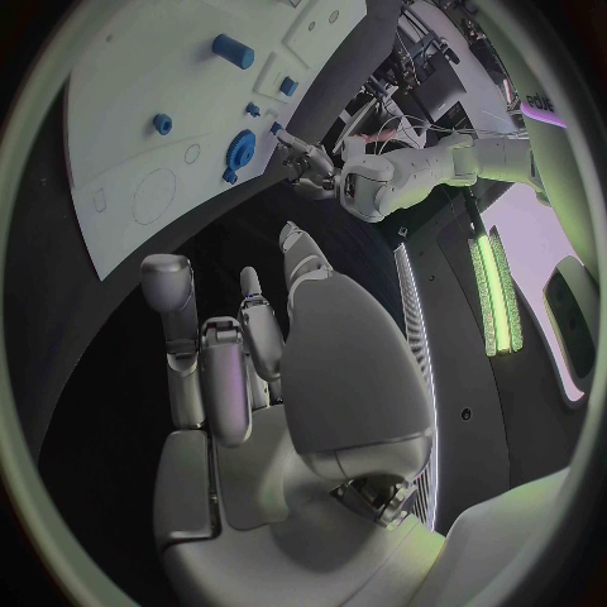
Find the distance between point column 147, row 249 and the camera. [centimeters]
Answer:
18.4 cm
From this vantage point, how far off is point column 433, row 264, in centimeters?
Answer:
163.0 cm
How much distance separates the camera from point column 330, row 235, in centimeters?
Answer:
136.3 cm
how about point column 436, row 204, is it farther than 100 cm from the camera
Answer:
yes
